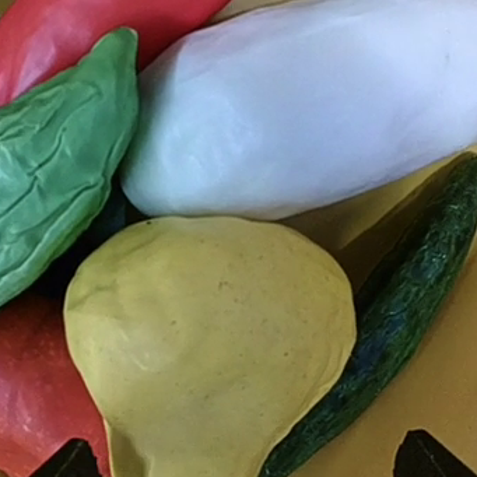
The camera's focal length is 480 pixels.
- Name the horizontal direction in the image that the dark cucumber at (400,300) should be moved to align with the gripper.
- left
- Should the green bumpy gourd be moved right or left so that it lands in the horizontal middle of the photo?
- right
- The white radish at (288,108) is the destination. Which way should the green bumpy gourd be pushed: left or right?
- right
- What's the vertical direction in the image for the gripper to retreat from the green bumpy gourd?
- down
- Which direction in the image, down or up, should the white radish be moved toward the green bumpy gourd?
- down
